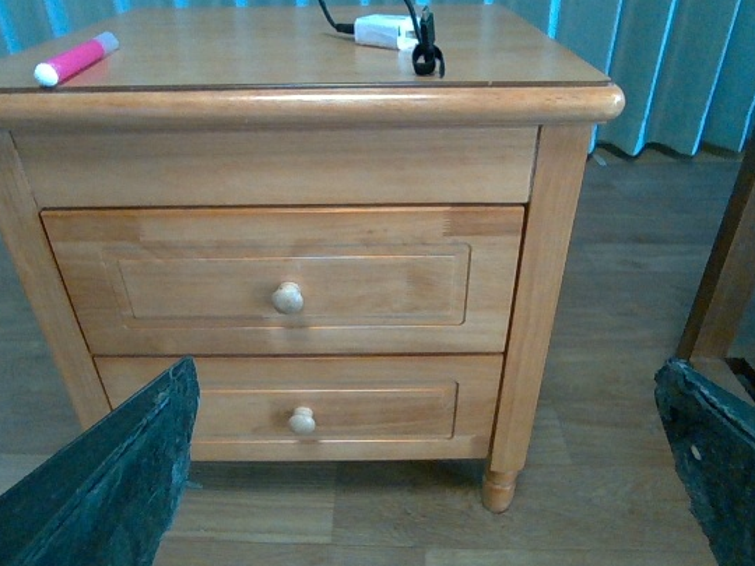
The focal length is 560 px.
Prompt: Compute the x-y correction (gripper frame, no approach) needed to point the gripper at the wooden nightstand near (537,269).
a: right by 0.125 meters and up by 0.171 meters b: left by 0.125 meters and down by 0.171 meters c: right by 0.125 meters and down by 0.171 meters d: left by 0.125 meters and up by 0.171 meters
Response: c

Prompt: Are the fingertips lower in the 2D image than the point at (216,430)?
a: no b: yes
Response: a

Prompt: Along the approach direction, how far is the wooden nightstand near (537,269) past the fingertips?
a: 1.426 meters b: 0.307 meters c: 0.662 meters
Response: b

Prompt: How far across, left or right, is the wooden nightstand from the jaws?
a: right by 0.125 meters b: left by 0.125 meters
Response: a

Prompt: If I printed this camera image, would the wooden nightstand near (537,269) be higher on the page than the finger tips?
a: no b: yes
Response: b

